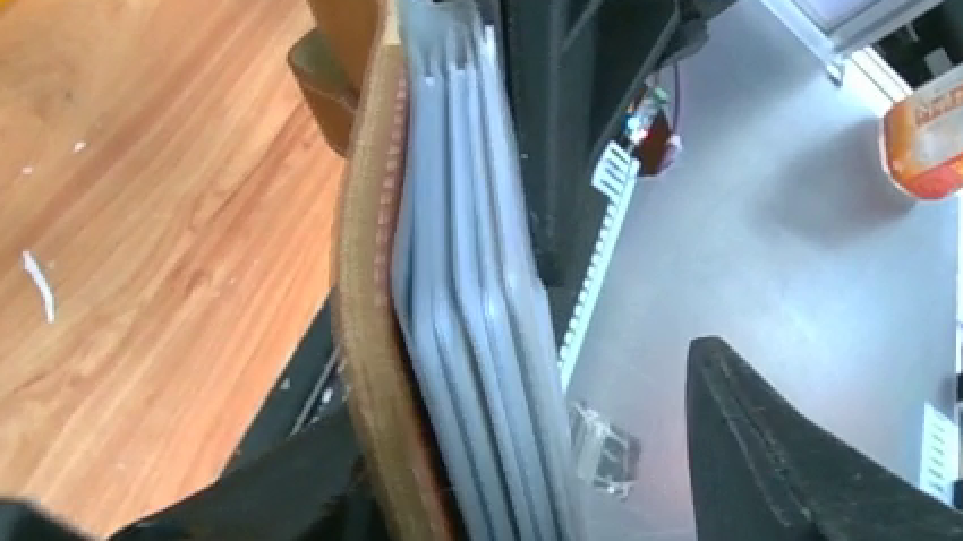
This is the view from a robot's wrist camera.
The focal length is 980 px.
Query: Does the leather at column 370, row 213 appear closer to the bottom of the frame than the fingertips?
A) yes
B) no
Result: B) no
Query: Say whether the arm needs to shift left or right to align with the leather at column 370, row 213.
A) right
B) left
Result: B) left
